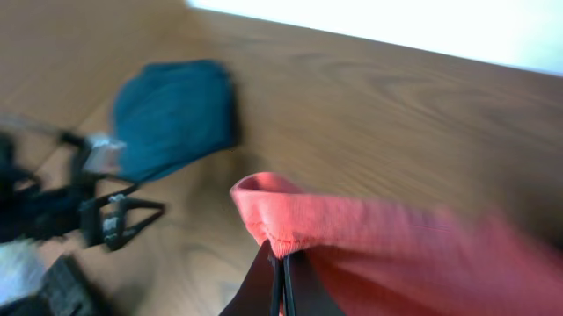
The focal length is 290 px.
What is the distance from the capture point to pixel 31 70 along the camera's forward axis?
70.8 centimetres

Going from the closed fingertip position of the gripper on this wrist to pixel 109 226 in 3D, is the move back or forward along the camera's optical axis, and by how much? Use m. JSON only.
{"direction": "forward", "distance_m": 0.248}

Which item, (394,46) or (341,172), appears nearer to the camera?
(341,172)

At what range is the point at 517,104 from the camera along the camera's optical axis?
0.444 meters

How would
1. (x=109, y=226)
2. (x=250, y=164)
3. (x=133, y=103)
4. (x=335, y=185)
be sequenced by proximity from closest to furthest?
(x=109, y=226) < (x=335, y=185) < (x=250, y=164) < (x=133, y=103)

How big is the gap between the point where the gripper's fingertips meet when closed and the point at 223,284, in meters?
0.421

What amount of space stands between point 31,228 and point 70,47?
25.29 inches

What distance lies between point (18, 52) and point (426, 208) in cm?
93.8

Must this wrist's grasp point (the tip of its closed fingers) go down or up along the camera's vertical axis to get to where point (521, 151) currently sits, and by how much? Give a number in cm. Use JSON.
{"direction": "up", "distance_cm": 4.3}

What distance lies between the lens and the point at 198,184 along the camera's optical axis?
58.5cm

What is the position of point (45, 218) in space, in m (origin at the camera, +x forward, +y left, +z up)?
(0.314, 0.260, -0.068)

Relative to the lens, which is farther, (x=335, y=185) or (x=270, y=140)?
(x=270, y=140)

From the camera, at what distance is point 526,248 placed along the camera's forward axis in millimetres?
354

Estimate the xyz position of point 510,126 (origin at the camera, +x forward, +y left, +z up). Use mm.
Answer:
(432, -354, 46)

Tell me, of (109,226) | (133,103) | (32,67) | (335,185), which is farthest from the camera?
(32,67)

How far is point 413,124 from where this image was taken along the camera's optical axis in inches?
19.26

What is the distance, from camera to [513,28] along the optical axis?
42.8 cm

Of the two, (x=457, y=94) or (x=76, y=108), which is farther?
(x=76, y=108)

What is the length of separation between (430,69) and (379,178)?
240 mm

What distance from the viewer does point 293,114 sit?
1.933 feet

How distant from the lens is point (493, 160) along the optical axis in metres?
0.418

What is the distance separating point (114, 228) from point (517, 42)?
632 millimetres

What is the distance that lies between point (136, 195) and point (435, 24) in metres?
0.684

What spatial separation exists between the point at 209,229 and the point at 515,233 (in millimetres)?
464

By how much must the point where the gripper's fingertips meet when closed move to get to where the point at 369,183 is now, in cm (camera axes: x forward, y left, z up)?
(37.0, -14.7, -0.9)

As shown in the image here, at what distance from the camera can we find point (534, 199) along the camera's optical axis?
1.239 ft

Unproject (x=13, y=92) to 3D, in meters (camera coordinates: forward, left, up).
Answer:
(0.698, 0.655, 0.159)
